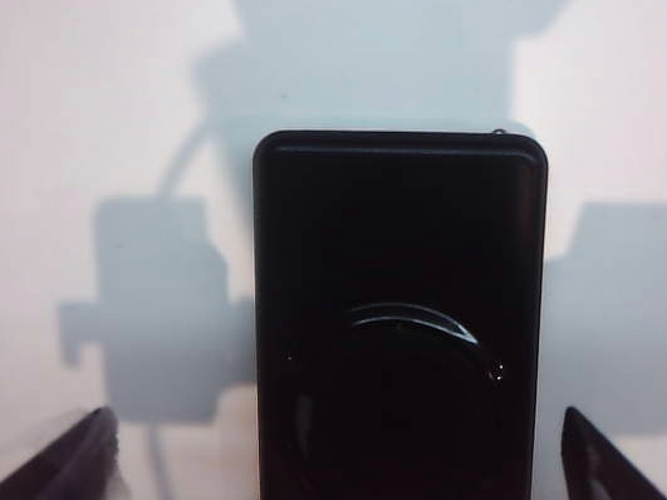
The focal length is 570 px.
Q: Looking down from my wrist, is the power bank at [400, 312] off to my left?
A: no
Q: How far ahead of your fingertips is the power bank at [400, 312], counting only the way the gripper faces? Use a full sentence.
A: The forward distance from the fingertips along the tool axis to the power bank at [400, 312] is 3.9 cm.
